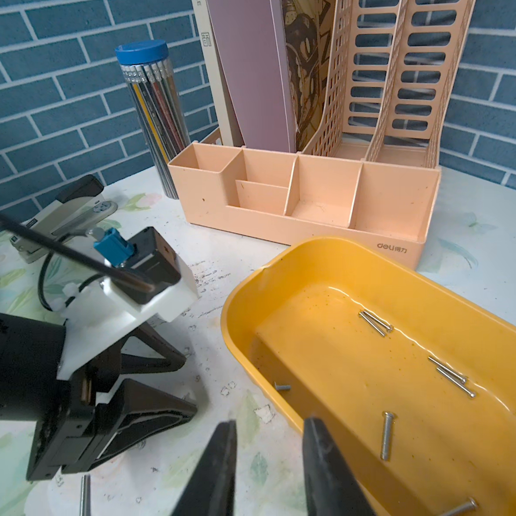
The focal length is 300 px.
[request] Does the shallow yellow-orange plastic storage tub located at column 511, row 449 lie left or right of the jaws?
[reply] Right.
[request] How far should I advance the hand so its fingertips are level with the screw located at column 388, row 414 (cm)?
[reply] Roughly 10.6 cm.
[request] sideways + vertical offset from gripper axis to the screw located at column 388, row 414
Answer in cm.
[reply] 10.4 cm to the right, then 12.8 cm down.
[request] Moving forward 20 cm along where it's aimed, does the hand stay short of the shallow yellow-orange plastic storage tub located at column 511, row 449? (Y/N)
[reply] N.
